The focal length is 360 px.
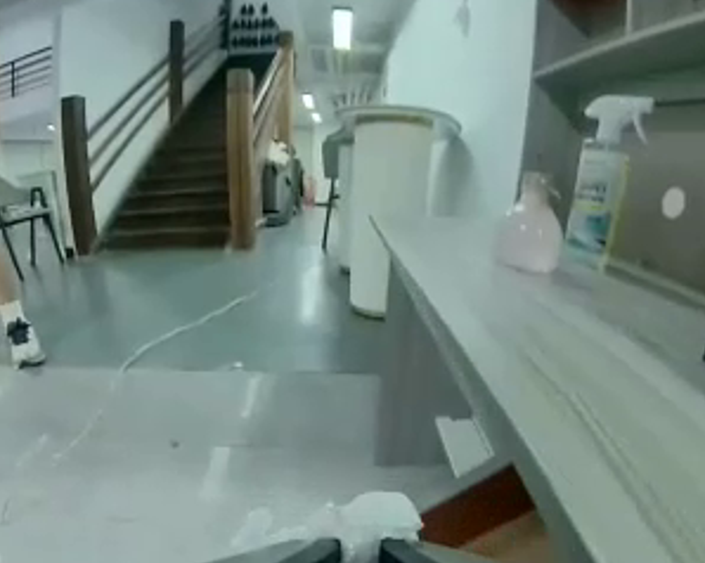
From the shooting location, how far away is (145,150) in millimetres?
3499

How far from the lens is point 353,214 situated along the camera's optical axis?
53.63 inches

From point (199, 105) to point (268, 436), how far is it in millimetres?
4525

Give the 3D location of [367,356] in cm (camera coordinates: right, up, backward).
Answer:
(4.7, -22.5, -107.3)

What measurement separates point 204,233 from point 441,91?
6.297ft

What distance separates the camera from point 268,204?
3.715 meters

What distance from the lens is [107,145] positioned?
2897 mm

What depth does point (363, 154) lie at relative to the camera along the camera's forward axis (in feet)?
4.152

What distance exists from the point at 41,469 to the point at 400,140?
1.498 m

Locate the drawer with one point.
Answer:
(497, 509)

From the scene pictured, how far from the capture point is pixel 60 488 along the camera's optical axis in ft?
2.286

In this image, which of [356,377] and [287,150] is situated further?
[287,150]

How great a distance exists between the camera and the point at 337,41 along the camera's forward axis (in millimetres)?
3999

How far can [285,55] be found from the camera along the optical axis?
382.2 cm

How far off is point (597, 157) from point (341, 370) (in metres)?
0.782

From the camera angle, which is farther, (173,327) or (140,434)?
(173,327)

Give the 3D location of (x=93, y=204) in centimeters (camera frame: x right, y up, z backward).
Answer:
(-212.0, 72.7, -267.7)

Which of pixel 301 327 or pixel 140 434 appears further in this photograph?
pixel 301 327
